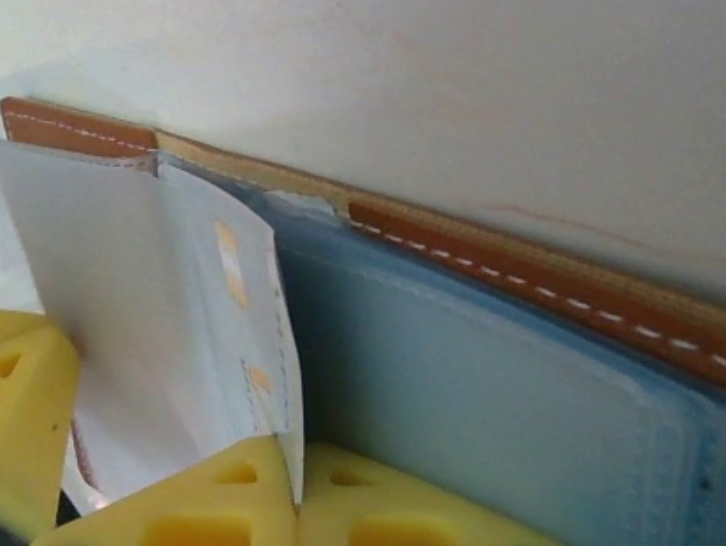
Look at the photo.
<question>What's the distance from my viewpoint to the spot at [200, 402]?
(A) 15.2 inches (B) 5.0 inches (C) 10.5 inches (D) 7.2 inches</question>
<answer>B</answer>
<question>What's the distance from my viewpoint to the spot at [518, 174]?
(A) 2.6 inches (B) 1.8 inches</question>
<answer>A</answer>
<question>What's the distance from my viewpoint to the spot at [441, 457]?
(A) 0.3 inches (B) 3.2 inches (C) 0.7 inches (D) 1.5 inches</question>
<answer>B</answer>
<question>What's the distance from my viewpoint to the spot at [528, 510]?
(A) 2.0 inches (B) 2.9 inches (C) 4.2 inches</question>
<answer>B</answer>
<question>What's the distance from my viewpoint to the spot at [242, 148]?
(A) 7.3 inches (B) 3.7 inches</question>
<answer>B</answer>
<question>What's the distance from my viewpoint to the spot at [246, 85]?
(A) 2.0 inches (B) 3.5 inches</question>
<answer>B</answer>
